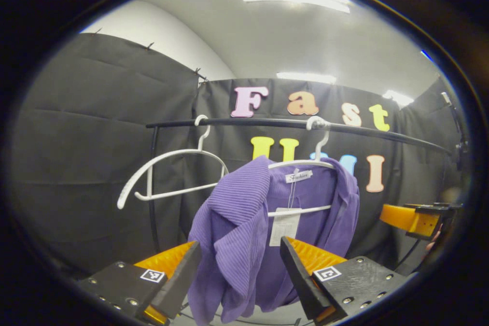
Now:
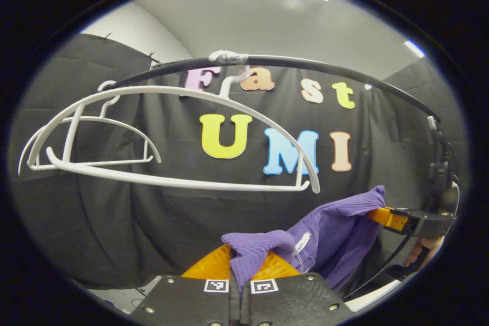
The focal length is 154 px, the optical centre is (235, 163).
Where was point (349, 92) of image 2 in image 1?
[384, 114]
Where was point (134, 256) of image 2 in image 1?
hidden
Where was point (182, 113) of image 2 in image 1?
[234, 134]
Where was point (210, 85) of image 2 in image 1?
[259, 108]
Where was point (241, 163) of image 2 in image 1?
hidden
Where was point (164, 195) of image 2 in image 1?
hidden
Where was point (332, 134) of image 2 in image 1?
[368, 158]
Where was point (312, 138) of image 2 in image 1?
[351, 162]
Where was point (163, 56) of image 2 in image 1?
[207, 70]
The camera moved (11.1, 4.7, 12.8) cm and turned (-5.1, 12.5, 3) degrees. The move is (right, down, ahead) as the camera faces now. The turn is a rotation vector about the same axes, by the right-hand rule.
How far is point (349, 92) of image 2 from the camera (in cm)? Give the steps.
Match in image 1: (384, 114)
Lens distortion: too large to triangulate
Depth ≈ 88.9 cm
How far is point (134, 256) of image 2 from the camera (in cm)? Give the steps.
Match in image 1: hidden, so can't triangulate
Depth ≈ 73.5 cm
